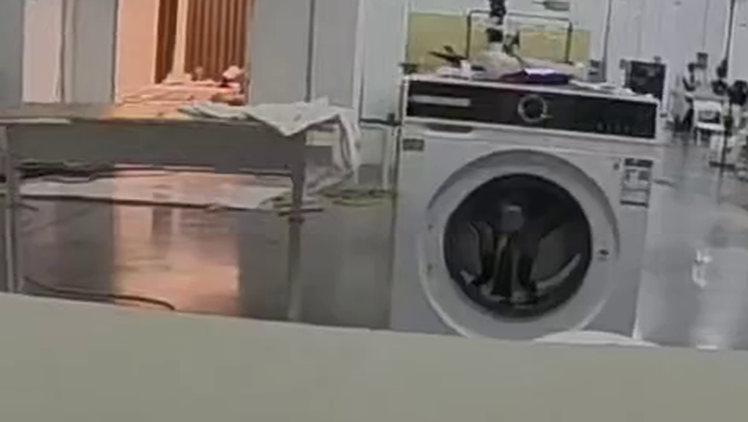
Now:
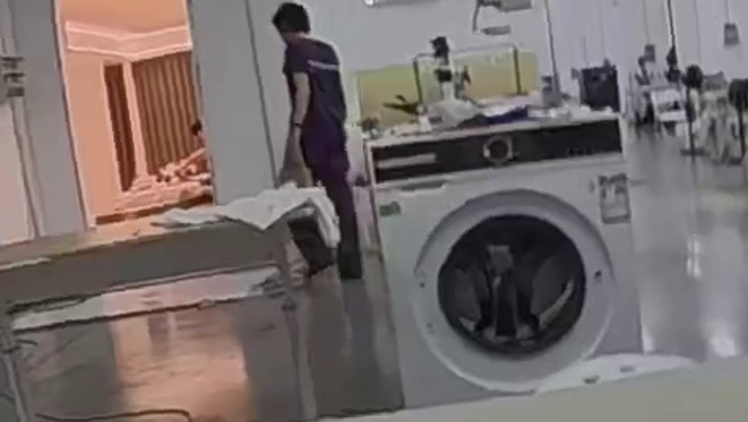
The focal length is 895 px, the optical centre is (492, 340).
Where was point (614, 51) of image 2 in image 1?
[667, 50]
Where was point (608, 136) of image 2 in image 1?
[643, 122]
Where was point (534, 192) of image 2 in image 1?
[559, 158]
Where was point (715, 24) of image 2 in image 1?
out of view
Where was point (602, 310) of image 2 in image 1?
[600, 289]
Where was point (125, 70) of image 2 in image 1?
out of view
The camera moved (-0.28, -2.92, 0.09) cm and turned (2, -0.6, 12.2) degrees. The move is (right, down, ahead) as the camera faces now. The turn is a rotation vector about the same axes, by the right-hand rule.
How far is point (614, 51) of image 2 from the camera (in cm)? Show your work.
In image 1: (667, 50)
Lens distortion: too large to triangulate
Depth ~ 788.7 cm
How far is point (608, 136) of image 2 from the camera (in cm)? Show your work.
In image 1: (643, 122)
Lens distortion: small
Without the rotation = (643, 122) rotated by (-2, 0.6, -12.2) degrees = (605, 127)
Shift in y = 127 - 136 = -9 px, too small to triangulate
Depth ~ 203.0 cm
